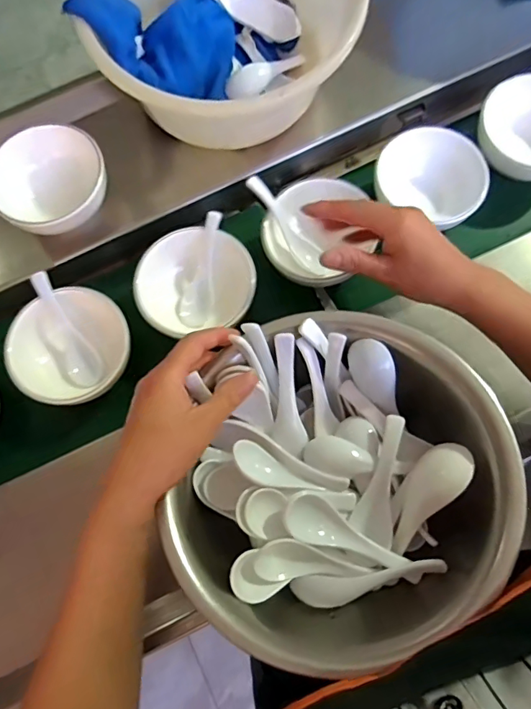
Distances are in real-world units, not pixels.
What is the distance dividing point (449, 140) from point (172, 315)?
34.2 centimetres

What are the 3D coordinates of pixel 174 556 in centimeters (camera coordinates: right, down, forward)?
(-6.4, 14.3, 31.4)

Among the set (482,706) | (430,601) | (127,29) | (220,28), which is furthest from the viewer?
(220,28)

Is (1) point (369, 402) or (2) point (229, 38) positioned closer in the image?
(1) point (369, 402)

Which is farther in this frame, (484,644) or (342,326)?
(342,326)

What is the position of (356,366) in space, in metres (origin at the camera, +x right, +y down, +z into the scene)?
(0.073, 0.013, 0.381)

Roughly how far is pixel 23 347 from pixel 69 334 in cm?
4.5

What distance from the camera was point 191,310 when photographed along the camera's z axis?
0.506 m

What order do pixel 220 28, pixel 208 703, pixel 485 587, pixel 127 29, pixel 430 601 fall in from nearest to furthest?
pixel 485 587
pixel 430 601
pixel 127 29
pixel 220 28
pixel 208 703

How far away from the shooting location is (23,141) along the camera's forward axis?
1.627 feet

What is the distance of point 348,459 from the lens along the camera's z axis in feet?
1.207

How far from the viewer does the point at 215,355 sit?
375mm

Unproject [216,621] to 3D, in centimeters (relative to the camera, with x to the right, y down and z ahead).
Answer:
(-3.2, 17.6, 28.8)

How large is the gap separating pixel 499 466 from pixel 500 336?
11.0 centimetres

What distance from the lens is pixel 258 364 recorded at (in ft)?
1.213

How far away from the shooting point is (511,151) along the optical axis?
0.583m

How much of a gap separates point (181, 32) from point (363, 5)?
0.583 ft

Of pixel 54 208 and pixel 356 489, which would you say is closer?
pixel 356 489

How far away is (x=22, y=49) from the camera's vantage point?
183.8cm

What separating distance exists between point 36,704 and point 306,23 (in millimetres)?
674

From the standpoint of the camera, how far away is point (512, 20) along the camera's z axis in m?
0.616

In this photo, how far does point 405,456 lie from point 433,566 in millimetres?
86

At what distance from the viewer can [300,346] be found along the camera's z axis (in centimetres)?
36.9
